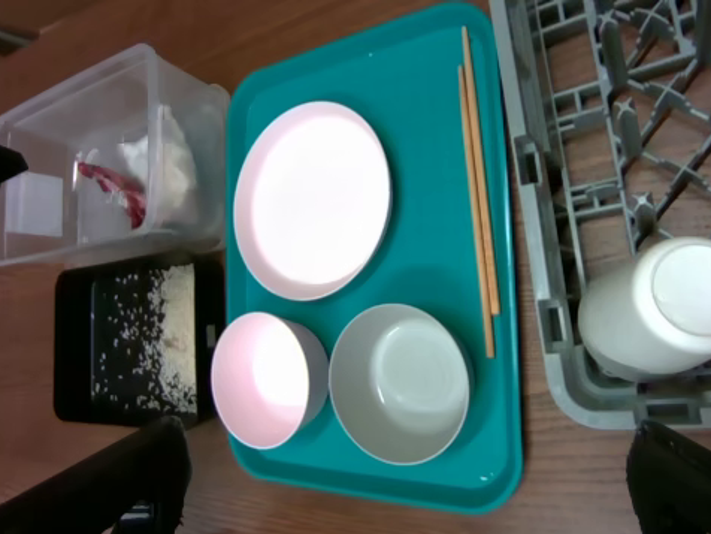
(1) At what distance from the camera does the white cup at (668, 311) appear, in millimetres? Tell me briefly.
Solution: It's 221mm away.
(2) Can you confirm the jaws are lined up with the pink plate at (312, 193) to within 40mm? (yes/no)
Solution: No.
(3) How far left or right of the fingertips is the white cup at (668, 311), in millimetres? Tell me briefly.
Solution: Estimate: 119mm to the right.
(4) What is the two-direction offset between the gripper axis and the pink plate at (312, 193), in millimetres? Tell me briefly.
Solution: You'd move 93mm to the left and 58mm down.
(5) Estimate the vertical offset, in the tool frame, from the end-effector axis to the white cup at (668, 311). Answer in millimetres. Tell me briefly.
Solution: Move 39mm down.
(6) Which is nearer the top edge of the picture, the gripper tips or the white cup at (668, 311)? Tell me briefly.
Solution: The white cup at (668, 311) is nearer the top of the picture than the gripper tips.
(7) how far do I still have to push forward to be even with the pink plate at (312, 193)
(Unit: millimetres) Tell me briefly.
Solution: The pink plate at (312, 193) is 383mm ahead.
